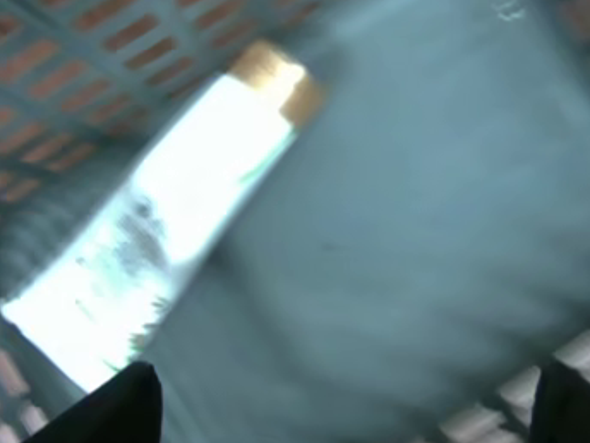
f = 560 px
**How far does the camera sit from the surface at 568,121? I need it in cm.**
Roughly 31.3cm.

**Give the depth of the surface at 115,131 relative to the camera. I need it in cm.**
Roughly 30.8cm.

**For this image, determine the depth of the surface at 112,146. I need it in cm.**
Roughly 32.0cm.

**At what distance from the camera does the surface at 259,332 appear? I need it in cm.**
Roughly 33.2cm.

